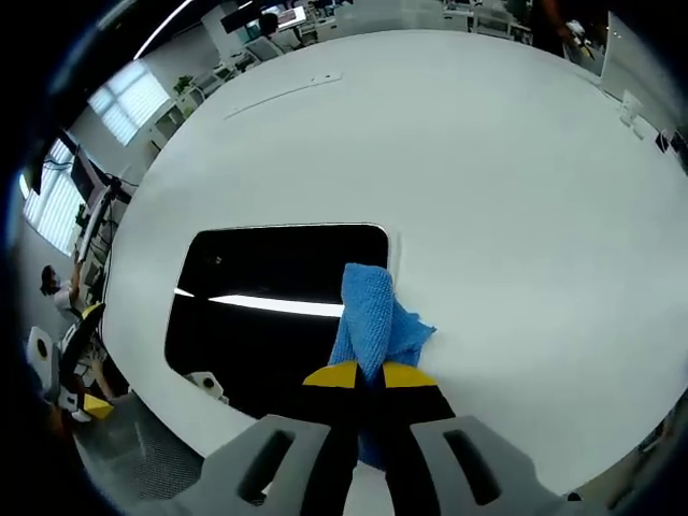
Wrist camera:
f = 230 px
The camera sees the surface at (517, 101) at a depth of 0.207 m.
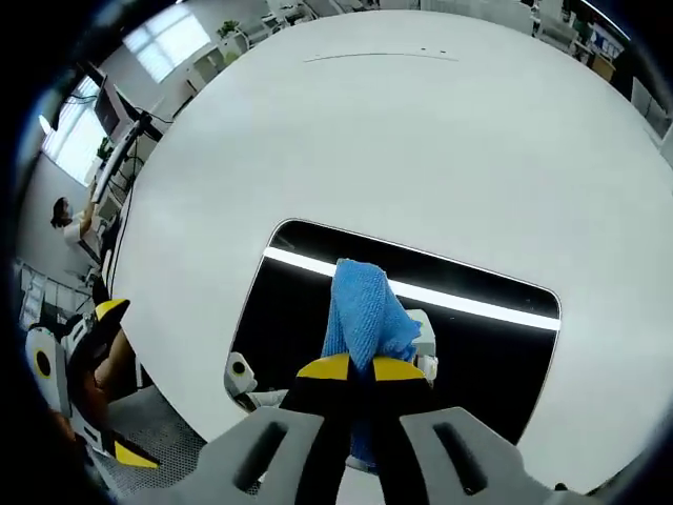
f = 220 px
The camera sees the surface at (476, 122) at a depth of 0.172 m.
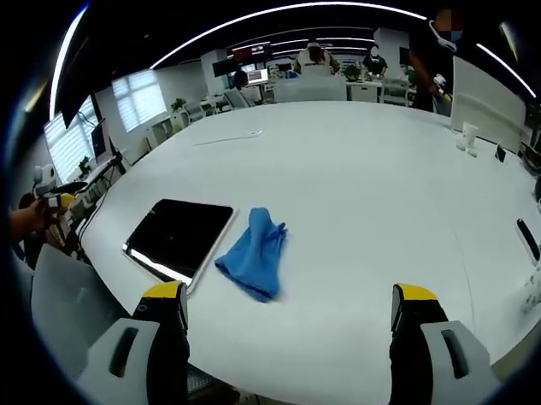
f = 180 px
The camera sees the surface at (414, 224) at a depth of 0.194 m.
